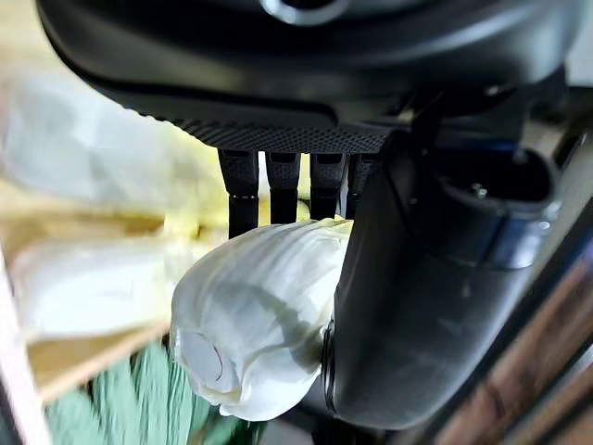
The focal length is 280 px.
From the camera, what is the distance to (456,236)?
4.3 centimetres

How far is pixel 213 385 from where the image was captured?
9.0cm

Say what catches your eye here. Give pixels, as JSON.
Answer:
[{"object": "cabbage", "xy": [255, 320]}]

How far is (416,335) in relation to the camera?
0.056m

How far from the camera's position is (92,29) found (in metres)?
0.043

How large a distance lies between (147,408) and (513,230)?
41.4 centimetres

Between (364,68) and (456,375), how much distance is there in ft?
0.206

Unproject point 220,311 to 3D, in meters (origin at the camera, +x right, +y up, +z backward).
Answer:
(-0.027, -0.023, -0.084)

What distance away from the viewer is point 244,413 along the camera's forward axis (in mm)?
90

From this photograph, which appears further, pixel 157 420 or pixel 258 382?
pixel 157 420

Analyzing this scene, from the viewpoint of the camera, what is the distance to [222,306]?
84 millimetres

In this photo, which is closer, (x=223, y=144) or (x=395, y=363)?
(x=395, y=363)

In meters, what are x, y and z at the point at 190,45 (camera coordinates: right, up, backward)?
(-0.018, 0.029, -0.043)

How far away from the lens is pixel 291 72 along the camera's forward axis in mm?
45

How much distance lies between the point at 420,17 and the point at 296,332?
76 millimetres

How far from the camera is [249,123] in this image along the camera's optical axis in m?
0.065

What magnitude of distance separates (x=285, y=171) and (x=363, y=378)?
91 mm

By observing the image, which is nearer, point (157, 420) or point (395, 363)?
point (395, 363)
